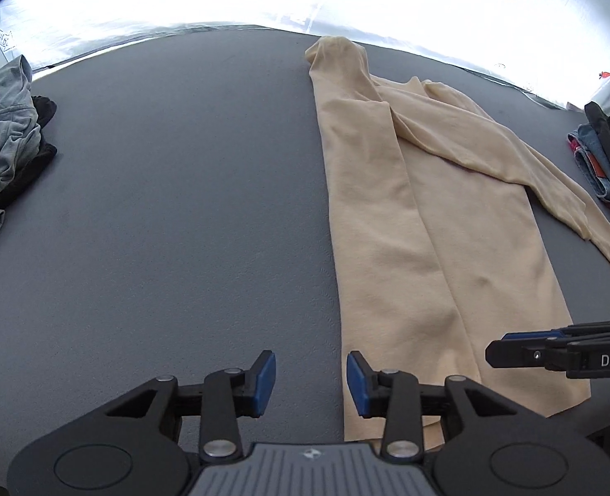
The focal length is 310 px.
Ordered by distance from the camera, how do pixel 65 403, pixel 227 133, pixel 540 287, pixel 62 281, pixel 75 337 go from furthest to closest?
pixel 227 133, pixel 540 287, pixel 62 281, pixel 75 337, pixel 65 403

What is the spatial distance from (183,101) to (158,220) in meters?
0.200

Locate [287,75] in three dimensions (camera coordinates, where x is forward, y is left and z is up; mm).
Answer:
(409, 26, 257)

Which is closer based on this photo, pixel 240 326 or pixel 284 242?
pixel 240 326

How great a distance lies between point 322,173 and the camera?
30.0 centimetres

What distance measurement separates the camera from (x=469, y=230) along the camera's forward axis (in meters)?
0.281

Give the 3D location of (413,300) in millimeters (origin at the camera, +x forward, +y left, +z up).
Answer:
(219, -81, -38)

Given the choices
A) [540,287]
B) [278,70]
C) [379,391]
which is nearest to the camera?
[379,391]

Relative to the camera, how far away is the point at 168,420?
0.237 feet

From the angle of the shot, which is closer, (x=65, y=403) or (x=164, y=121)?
(x=65, y=403)

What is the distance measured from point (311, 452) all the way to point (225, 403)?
0.106 feet

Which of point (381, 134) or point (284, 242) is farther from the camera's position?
point (381, 134)

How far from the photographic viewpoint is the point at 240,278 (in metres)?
0.231

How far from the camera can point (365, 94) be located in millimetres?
366

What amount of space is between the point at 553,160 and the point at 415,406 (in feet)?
2.039

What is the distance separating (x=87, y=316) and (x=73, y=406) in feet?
0.236

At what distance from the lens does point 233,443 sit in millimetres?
59

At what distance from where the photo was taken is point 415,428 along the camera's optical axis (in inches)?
2.47

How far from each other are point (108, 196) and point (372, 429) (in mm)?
306

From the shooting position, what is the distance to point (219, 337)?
20.5 centimetres

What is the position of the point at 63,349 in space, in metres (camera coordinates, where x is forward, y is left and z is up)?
(0.178, 0.190, -0.071)

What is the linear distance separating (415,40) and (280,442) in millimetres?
708

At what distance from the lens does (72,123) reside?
323mm
